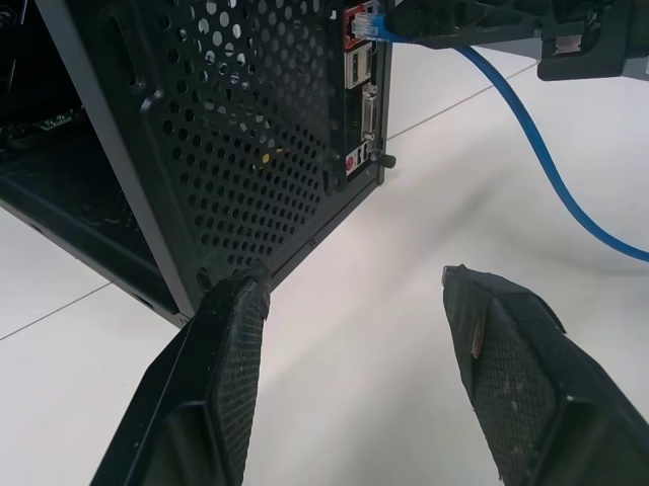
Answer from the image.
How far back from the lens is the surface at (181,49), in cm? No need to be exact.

Looks like 14 cm.

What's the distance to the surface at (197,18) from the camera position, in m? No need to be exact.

Estimated at 0.14 m.

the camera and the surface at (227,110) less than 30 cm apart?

Yep

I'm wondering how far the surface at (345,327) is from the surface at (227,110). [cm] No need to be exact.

About 13 cm, straight-line.

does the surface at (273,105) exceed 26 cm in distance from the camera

Nope

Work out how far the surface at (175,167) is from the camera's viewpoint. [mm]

The camera is 157 mm from the surface at (175,167).

